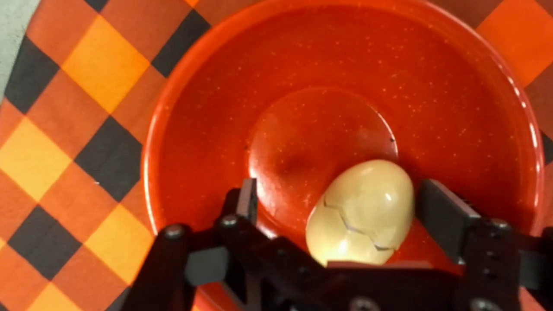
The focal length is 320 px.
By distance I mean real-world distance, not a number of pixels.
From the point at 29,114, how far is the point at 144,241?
0.360 ft

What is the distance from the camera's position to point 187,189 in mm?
162

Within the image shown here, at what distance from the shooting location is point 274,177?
0.19 meters

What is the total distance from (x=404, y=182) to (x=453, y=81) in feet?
0.17

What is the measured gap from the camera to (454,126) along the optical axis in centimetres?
14.6

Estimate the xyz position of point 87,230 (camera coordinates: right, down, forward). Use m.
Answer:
(-0.129, 0.050, 0.214)

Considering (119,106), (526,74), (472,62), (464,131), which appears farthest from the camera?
(119,106)

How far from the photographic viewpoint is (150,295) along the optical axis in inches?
3.32

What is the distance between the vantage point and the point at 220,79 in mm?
149

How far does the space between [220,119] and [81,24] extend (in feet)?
0.35

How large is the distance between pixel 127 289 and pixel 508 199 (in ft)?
0.75

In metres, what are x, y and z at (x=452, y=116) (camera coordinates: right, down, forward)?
(0.079, -0.018, 0.144)

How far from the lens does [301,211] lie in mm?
190

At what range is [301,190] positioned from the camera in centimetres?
18.8

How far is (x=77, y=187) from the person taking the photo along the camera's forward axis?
209mm

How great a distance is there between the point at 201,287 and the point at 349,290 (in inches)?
3.70

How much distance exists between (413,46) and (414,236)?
0.326 feet

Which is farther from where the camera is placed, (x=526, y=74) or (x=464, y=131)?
(x=526, y=74)

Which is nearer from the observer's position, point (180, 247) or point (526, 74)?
point (180, 247)

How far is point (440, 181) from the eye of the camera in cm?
16.2

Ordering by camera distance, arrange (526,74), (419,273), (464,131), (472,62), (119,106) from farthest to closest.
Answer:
(119,106) > (526,74) > (464,131) > (472,62) > (419,273)

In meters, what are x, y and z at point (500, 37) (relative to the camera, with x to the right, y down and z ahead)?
(0.114, -0.061, 0.162)

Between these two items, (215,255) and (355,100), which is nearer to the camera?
(215,255)
